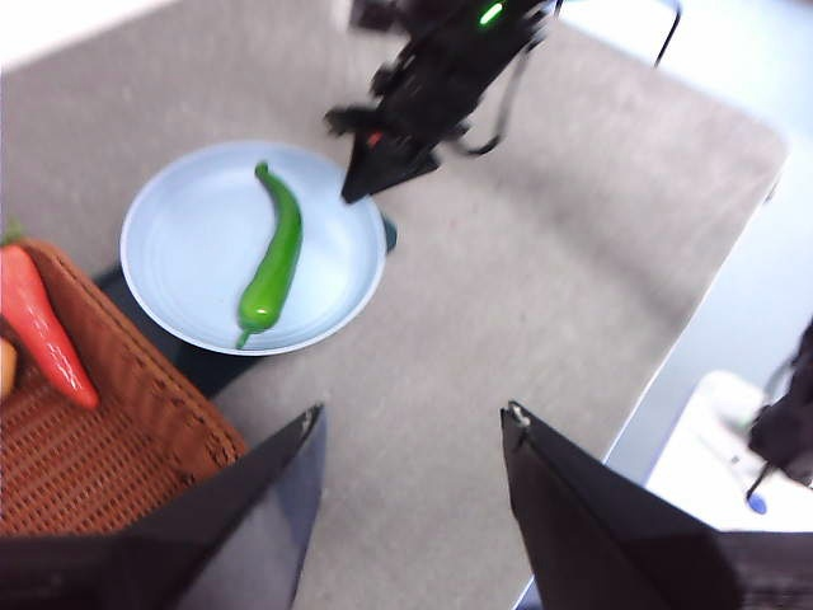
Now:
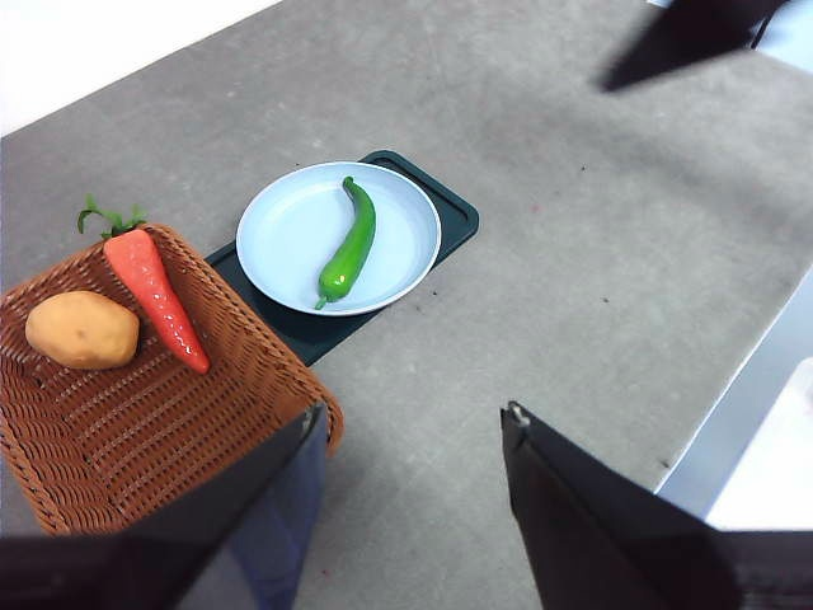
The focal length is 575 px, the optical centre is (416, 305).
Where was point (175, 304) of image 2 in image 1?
[59, 332]
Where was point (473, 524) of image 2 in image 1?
[390, 560]
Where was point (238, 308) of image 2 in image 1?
[130, 336]
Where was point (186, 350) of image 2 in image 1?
[71, 383]
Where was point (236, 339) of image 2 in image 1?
[128, 372]
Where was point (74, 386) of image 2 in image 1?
out of view
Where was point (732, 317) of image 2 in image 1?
[641, 333]
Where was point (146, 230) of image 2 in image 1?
[24, 248]
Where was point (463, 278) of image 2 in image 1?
[380, 297]
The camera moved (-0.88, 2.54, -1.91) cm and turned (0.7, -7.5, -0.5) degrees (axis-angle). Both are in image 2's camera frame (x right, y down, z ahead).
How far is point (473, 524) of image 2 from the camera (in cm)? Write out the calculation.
Match in image 1: (390, 560)
Lens distortion: small
Without the rotation = (390, 560) rotated by (-0.7, 7.5, 0.5) degrees = (463, 569)
Disparity in y = 569 - 524 = 45 px
Pixels from centre = 569 - 305 = 264 px
Depth = (focal length × move down - pixels from centre × move ahead) / disparity = (575 × 2.54 - 264 × (-1.91)) / 45 = (1460.5 - (-504.24)) / 45 = 1964.74 / 45 = 43.7 cm
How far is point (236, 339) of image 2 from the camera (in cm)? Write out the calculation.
Match in image 1: (128, 372)
Lens distortion: small
Without the rotation = (128, 372) rotated by (-0.7, 7.5, 0.5) degrees = (216, 373)
Disparity in y = 373 - 339 = 34 px
Pixels from centre = 373 - 305 = 68 px
Depth = (focal length × move down - pixels from centre × move ahead) / disparity = (575 × 2.54 - 68 × (-1.91)) / 34 = (1460.5 - (-129.88)) / 34 = 1590.38 / 34 = 46.8 cm
